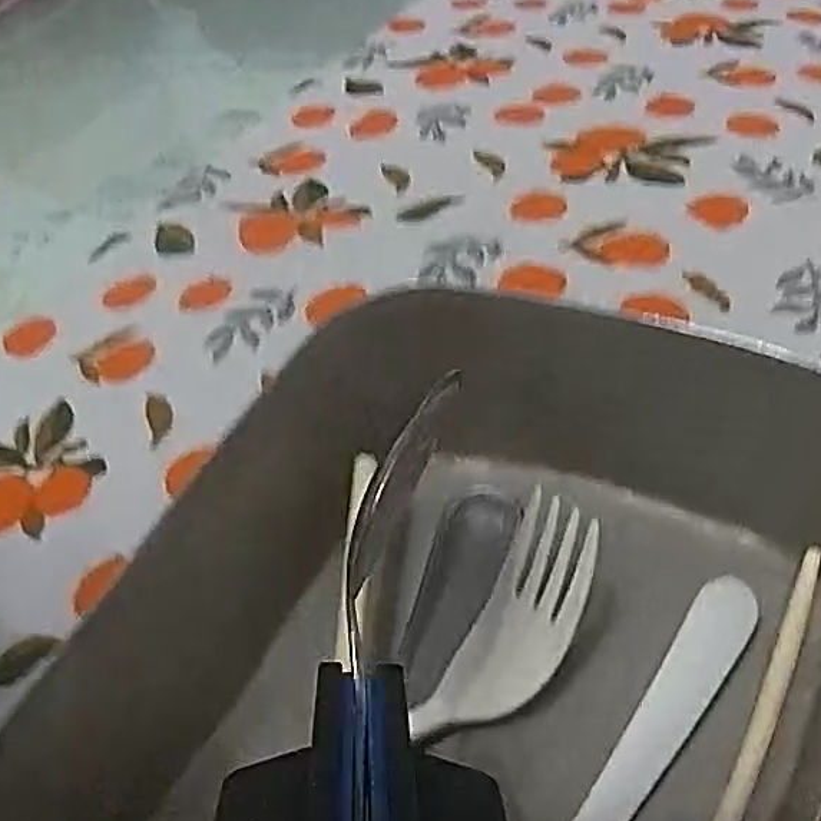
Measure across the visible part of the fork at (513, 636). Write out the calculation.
True span ≈ 4.8 cm
Endpoints: (464, 725), (581, 514)
Span in pixels = √((581 - 464)² + (725 - 514)²) = 241 px
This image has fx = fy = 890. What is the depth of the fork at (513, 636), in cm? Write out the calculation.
Distance from the camera = focal length · true span / span in pixels = 890 · 4.8 / 241 = 17.7 cm
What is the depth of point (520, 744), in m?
0.169
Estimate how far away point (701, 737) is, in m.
0.160
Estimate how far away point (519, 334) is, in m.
0.185
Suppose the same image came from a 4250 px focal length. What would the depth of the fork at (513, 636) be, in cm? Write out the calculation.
Distance from the camera = focal length · true span / span in pixels = 4250 · 4.8 / 241 = 84.6 cm
